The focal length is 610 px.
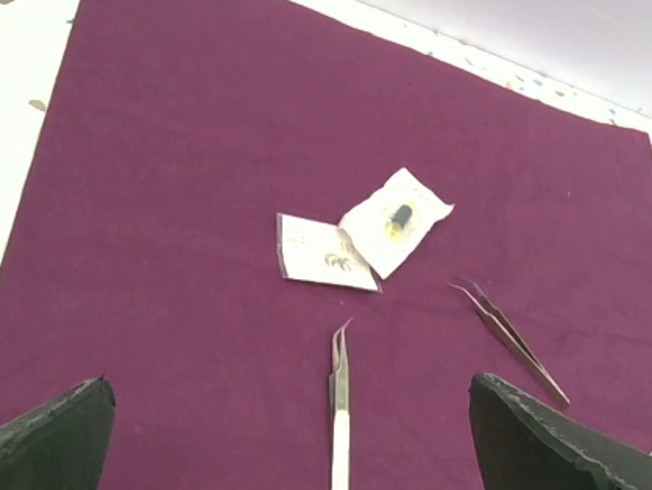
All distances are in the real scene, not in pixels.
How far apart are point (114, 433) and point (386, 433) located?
14.8 cm

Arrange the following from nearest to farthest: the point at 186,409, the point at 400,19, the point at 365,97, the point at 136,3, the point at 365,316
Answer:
the point at 186,409
the point at 365,316
the point at 136,3
the point at 365,97
the point at 400,19

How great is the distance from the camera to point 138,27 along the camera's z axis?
0.457 metres

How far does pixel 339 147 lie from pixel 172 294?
19.7 cm

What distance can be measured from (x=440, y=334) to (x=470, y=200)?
0.148 m

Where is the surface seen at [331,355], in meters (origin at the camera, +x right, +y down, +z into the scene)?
(0.003, 0.065, 0.356)

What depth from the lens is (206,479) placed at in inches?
11.11

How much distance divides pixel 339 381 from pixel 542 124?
424mm

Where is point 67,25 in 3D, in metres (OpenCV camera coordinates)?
(-0.179, -0.152, 0.428)

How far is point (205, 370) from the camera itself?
316 mm

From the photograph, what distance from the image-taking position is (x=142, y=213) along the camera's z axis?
35.9 cm

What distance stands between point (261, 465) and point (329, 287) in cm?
12.6

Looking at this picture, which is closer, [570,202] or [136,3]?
[136,3]

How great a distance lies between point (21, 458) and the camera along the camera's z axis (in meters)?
0.099

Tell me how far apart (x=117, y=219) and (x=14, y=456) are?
26.6 cm

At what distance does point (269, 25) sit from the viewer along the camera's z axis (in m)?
0.532

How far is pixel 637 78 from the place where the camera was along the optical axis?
0.750 meters

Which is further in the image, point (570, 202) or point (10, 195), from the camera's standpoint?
point (570, 202)

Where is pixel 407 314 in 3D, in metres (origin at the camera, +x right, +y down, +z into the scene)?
(0.054, 0.046, 0.401)

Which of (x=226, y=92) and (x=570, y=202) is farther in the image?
(x=570, y=202)

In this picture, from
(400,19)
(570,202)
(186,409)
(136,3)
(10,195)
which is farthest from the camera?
(400,19)

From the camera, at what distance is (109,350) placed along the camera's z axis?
0.985 feet

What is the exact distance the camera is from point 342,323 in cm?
37.3
